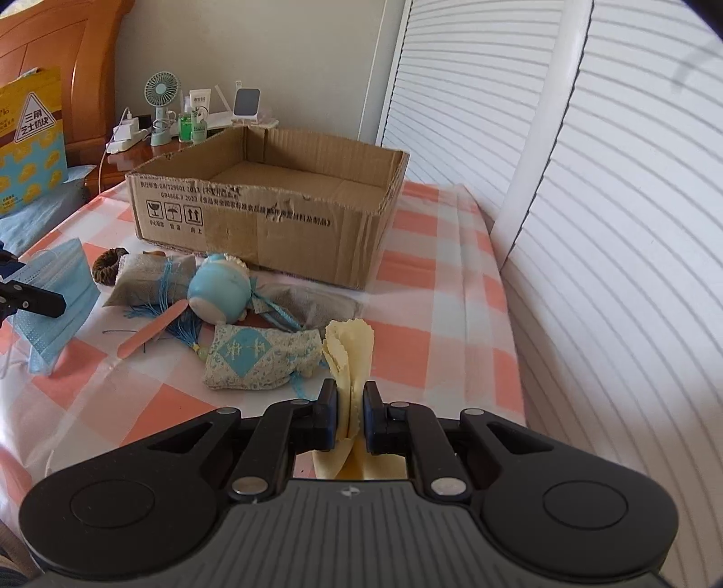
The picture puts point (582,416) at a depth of 0.28m.
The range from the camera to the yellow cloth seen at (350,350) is 0.15m.
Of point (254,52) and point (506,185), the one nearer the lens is point (506,185).
